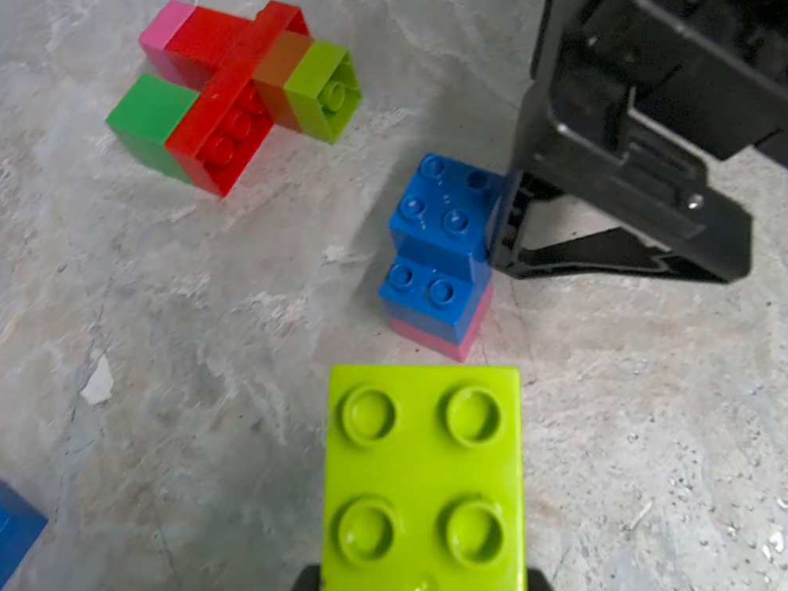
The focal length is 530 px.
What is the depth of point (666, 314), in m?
0.213
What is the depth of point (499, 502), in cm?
8.3
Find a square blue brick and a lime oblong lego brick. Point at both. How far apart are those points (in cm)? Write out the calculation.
Square blue brick: pixel (434, 302), depth ≈ 19.2 cm
Lime oblong lego brick: pixel (324, 94), depth ≈ 25.8 cm
Difference in the image plane ≈ 10.6 cm
Depth difference = 25.8 - 19.2 = 6.6 cm
Total distance = sqrt(difference in the image plane^2 + depth difference^2) = sqrt(10.6^2 + 6.6^2) = 12.5 cm
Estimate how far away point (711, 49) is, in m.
0.104
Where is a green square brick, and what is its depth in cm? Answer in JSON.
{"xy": [155, 104], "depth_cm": 26.0}
